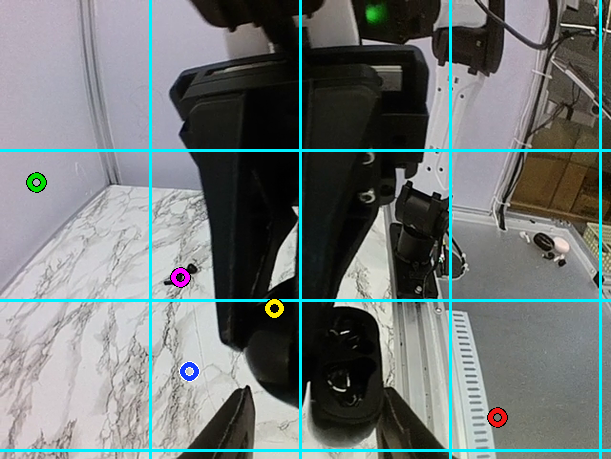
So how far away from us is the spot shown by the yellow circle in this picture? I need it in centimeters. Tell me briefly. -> Roughly 8.9 centimeters.
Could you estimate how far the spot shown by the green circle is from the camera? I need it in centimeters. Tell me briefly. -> 51.7 centimeters from the camera.
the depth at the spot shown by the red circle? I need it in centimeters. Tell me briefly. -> Maybe 31.9 centimeters.
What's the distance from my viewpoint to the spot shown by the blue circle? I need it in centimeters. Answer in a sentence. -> I'd say 36.3 centimeters.
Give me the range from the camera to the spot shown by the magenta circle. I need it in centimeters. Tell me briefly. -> Roughly 49.1 centimeters from the viewpoint.
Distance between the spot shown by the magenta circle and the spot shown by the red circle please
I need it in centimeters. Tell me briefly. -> Straight line: 50.8 centimeters.
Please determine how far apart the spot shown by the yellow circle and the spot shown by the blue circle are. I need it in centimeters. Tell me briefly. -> Roughly 34.4 centimeters.
